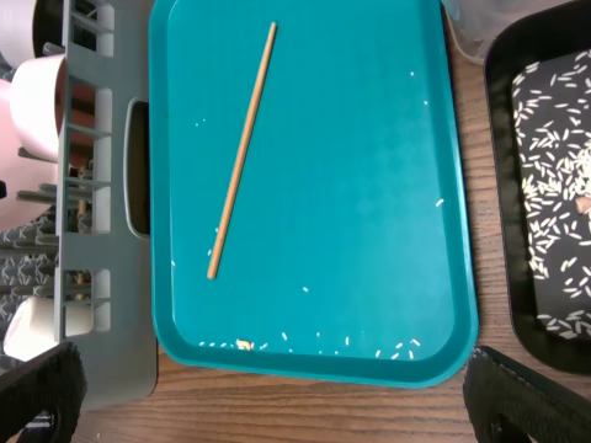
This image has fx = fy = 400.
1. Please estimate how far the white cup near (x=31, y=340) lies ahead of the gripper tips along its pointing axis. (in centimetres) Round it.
21 cm.
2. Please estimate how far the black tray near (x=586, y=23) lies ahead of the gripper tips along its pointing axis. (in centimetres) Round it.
17 cm.
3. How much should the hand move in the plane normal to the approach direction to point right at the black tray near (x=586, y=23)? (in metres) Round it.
Right 0.17 m / up 0.08 m.
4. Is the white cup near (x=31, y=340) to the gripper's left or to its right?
Left.
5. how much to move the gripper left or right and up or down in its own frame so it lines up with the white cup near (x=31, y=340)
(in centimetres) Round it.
Left 22 cm / down 18 cm.
